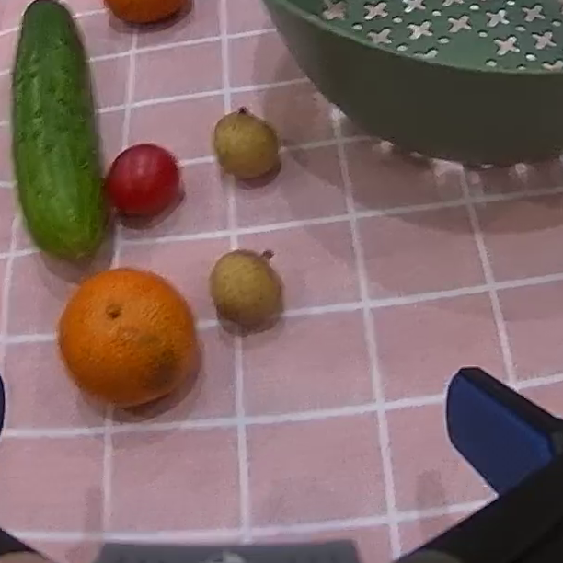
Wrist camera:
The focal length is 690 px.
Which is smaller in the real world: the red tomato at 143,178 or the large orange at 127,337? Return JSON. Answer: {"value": "red tomato"}
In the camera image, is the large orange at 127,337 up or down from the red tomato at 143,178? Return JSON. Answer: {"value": "down"}
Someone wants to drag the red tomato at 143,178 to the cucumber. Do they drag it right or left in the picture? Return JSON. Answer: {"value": "left"}
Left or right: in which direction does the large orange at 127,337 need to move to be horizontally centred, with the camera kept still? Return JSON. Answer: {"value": "right"}
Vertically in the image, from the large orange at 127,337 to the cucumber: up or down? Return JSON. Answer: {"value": "up"}
